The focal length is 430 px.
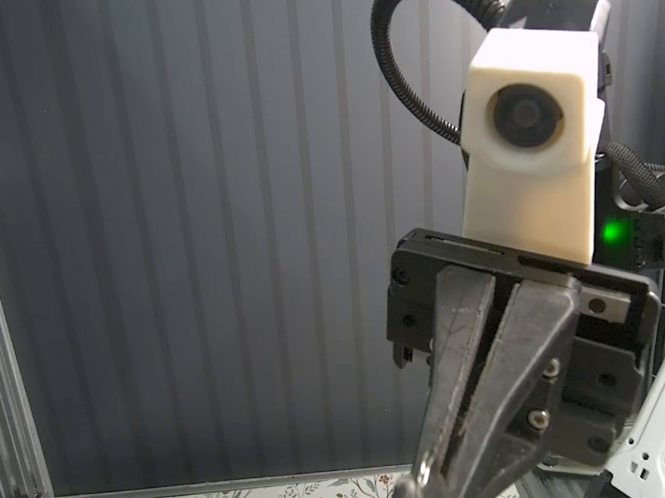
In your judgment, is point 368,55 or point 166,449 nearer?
point 368,55

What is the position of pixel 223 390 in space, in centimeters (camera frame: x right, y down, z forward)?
(-15.9, 20.4, 69.8)

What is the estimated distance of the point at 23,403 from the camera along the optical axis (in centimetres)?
72.3

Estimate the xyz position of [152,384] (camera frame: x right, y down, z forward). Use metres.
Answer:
(-0.261, 0.192, 0.707)

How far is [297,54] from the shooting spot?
584mm

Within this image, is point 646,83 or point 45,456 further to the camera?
point 45,456

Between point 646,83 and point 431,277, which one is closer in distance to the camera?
point 431,277

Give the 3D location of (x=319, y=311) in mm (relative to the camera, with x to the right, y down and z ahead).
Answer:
(-13, 88, 655)

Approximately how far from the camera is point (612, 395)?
0.140m

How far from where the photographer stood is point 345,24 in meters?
0.569

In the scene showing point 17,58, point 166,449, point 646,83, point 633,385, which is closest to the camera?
point 633,385

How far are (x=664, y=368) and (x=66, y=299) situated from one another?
0.762 m

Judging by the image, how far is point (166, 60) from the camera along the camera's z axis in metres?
0.604

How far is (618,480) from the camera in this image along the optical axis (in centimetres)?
34.4

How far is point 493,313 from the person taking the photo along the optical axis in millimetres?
145

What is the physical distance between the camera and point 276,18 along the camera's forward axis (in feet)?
1.894

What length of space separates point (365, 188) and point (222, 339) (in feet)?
0.987

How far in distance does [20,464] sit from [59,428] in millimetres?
65

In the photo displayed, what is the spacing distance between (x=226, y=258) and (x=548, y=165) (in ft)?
1.880

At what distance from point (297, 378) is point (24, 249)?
15.99 inches

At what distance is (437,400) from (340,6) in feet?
1.837

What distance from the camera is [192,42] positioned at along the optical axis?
23.42 inches

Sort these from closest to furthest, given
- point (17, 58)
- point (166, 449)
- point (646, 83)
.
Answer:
1. point (646, 83)
2. point (17, 58)
3. point (166, 449)
